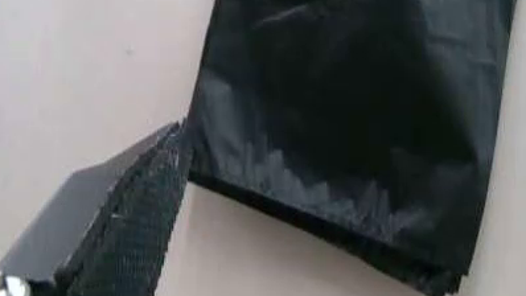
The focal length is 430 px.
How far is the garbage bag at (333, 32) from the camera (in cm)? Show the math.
True size ≈ 29.7 cm
Edge pixels: (214, 8), (503, 66)
Size in pixels = √((503 - 214)² + (66 - 8)²) = 295 px
Distance = focal length · true size / size in pixels = 430 · 29.7 / 295 = 43.3 cm
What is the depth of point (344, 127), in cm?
41.4
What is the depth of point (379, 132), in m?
0.402
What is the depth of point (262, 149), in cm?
43.4
